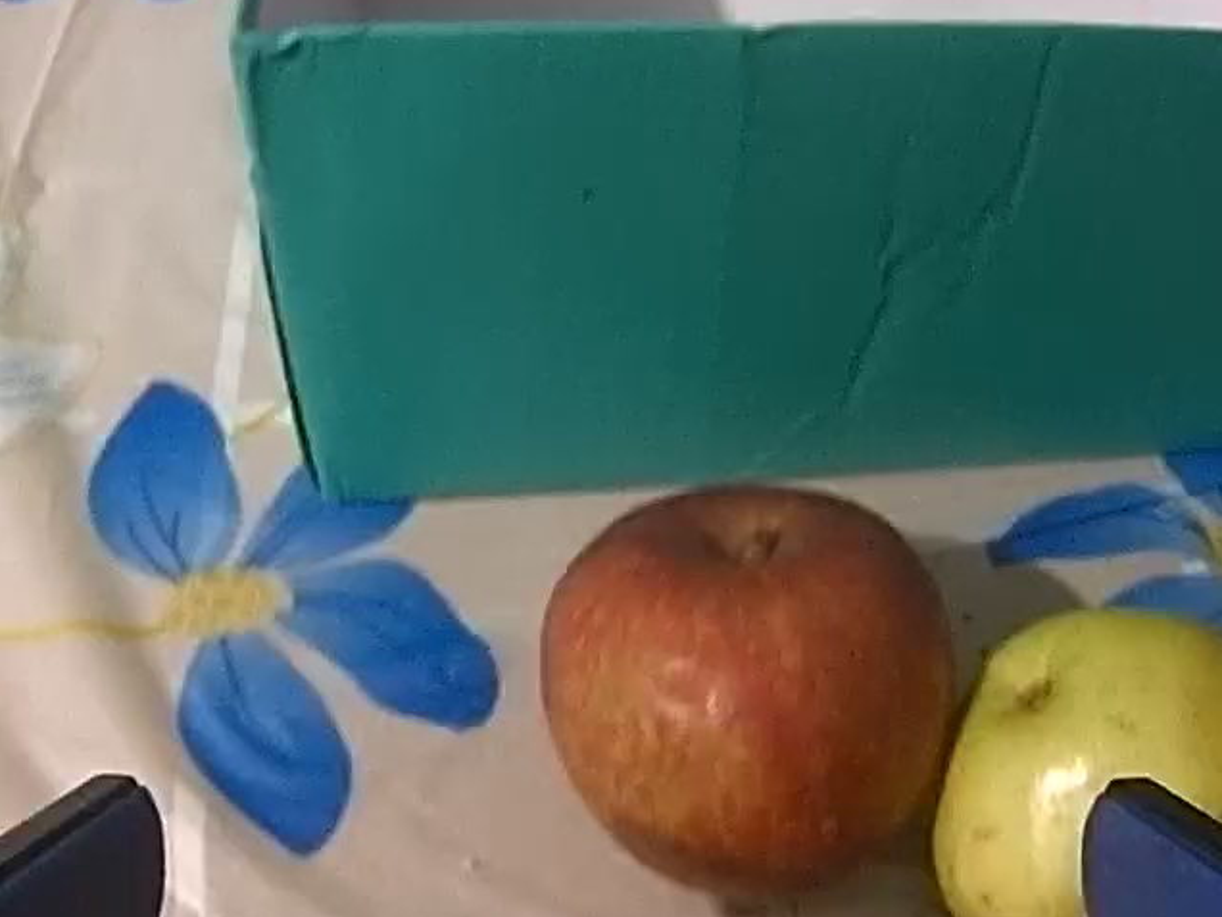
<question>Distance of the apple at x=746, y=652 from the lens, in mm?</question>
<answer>Roughly 195 millimeters from the viewpoint.</answer>
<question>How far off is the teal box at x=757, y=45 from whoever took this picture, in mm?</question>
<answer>It's 207 millimeters away.</answer>
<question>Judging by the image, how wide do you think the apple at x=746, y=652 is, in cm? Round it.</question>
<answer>I'd estimate 6 centimeters.</answer>
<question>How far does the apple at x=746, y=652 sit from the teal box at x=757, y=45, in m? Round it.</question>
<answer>~0.09 meters</answer>
